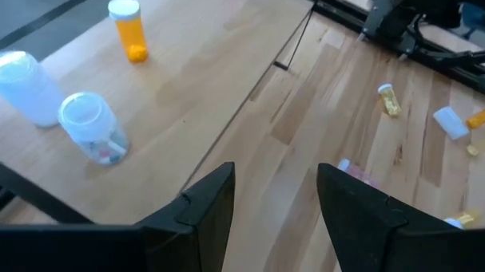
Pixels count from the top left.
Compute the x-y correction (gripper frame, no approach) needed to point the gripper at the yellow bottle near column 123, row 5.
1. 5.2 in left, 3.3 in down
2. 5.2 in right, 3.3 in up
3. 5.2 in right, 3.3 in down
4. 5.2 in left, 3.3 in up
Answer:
4
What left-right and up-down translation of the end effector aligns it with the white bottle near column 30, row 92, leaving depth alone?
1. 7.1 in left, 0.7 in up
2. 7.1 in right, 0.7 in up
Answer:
1
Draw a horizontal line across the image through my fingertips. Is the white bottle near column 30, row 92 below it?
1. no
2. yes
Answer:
1
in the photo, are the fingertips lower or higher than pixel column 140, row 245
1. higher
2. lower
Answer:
1
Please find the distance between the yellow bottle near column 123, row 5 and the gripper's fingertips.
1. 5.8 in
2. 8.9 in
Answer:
2
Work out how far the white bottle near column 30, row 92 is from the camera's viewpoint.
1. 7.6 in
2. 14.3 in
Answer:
1
